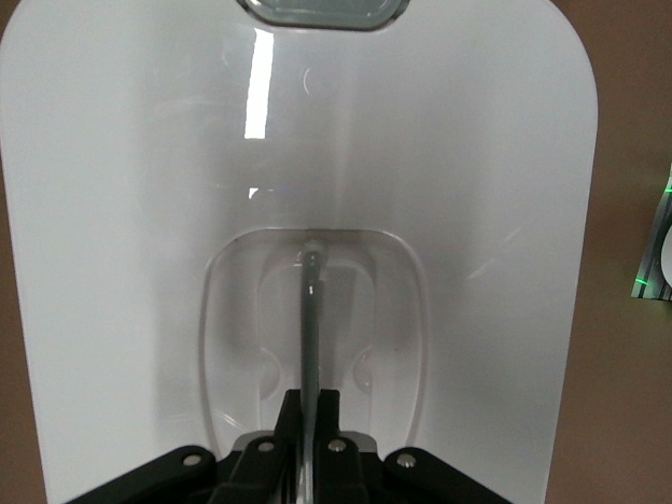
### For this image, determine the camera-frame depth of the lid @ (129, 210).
17.7 centimeters

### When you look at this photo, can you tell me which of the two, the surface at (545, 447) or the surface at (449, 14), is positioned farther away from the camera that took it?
The surface at (545, 447)

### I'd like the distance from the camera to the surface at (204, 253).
19.1 centimeters

